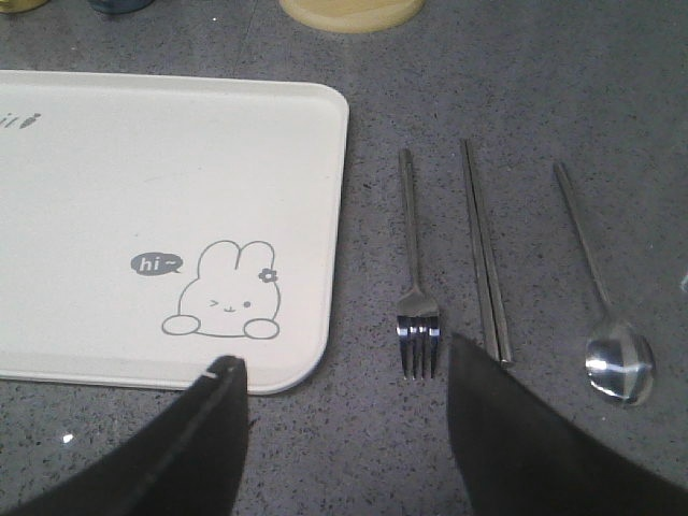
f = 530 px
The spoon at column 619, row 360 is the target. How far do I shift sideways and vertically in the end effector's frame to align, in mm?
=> 146 millimetres to the right and 88 millimetres down
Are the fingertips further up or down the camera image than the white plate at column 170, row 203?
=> down
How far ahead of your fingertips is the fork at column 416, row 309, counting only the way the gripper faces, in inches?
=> about 7.0 inches
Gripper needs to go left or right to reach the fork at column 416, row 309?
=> right
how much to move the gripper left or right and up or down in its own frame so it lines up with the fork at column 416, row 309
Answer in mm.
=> 40 millimetres to the right and 72 millimetres down
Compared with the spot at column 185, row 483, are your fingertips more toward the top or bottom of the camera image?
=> top
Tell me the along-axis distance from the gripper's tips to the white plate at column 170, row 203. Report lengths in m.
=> about 0.253 metres
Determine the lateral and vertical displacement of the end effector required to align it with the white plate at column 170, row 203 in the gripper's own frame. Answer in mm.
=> 122 millimetres to the left and 30 millimetres down
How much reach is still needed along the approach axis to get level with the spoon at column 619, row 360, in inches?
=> about 6.0 inches
